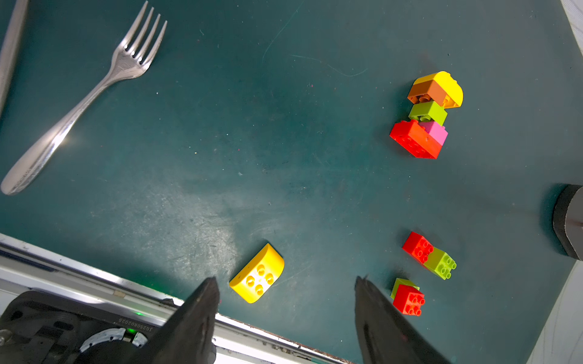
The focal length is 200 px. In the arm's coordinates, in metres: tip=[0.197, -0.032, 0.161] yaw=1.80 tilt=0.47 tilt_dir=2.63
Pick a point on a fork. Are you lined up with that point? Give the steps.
Fork: at (84, 100)
Where the gripper would land: (247, 206)
Offset right in the image ≈ -0.139 m
Offset up in the image ≈ 0.101 m
Image right, in the arm's axes = (cos(yaw), sin(yaw)) = (cos(1.80), sin(1.80)) = (-0.227, 0.974)
Image up, in the arm's axes = (-sin(yaw), cos(yaw)) = (-0.974, -0.227)
Move = offset right * image right + offset up * image up = -0.139 * (-0.227, 0.974) + 0.101 * (-0.974, -0.227) = (-0.067, -0.158) m
Goal = tip + move = (0.197, -0.032) + (-0.067, -0.158) = (0.130, -0.190) m
Distance to move = sqrt((-0.067)^2 + (-0.158)^2) = 0.172 m
Lined up (within 0.02 m)? 0.172 >= 0.02, so no
